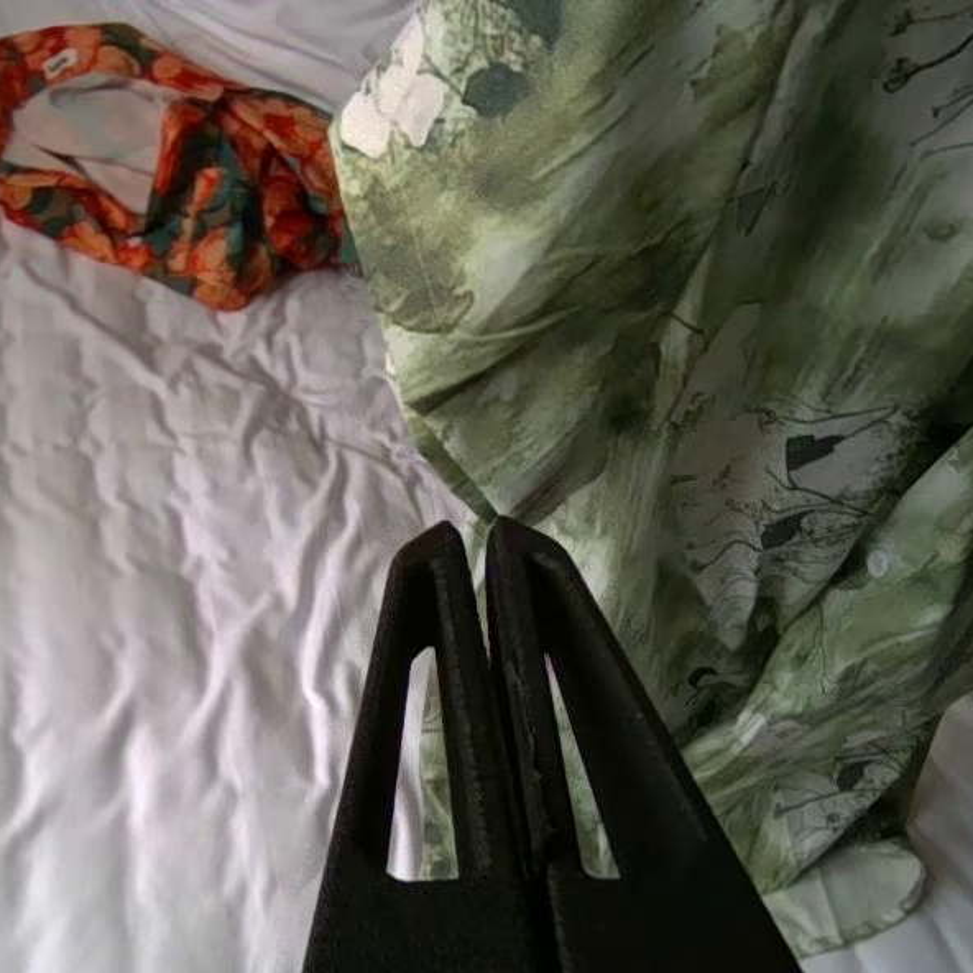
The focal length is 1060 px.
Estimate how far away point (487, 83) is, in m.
0.26
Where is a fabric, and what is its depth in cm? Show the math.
Location: (239, 224)
Edges: (112, 262), (197, 66)
Apparent size = √((197 − 112)² + (262 − 66)²) = 214 px
Real size ≈ 20.4 cm
Distance = focal length × real size ÷ apparent size = 1060 × 20.4 ÷ 214 = 101.0 cm
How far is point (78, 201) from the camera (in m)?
1.02
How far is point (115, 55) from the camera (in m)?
1.02
